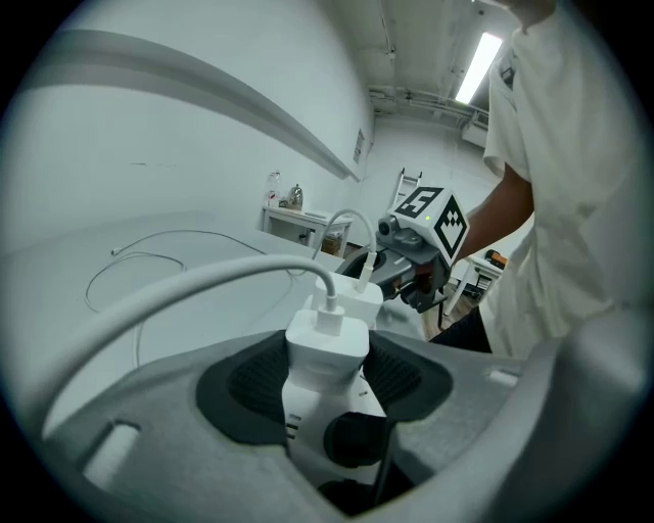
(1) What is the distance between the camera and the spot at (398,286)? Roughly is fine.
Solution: The spot at (398,286) is at a depth of 17 cm.
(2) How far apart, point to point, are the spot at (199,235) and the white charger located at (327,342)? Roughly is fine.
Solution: Measured in 3D, the distance from the spot at (199,235) to the white charger located at (327,342) is 48 cm.
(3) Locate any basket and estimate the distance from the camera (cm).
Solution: I can't find the basket in this picture.
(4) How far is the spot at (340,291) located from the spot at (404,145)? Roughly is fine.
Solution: The actual distance between the spot at (340,291) and the spot at (404,145) is close to 387 cm.
